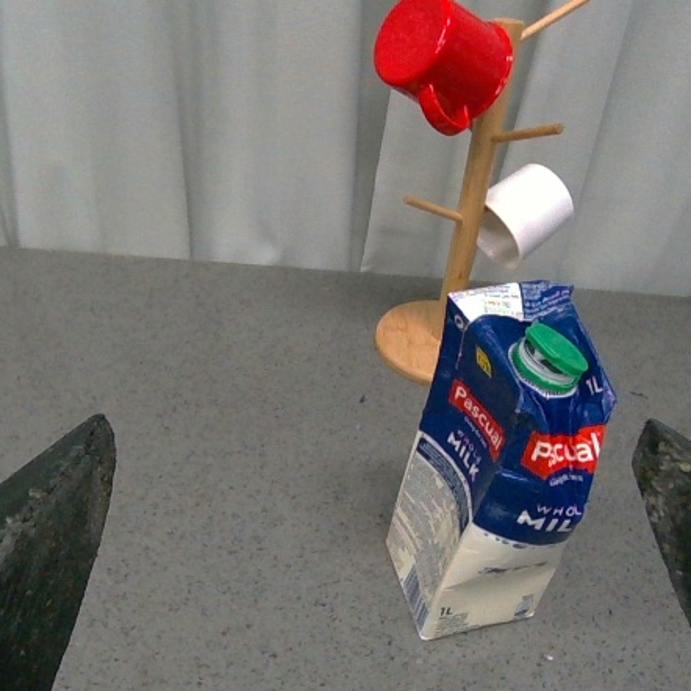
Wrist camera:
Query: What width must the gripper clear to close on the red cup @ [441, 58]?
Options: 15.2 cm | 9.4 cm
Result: 9.4 cm
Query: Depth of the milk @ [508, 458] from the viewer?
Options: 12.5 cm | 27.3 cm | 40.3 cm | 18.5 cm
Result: 27.3 cm
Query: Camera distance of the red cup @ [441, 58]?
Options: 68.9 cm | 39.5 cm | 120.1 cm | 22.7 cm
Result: 39.5 cm
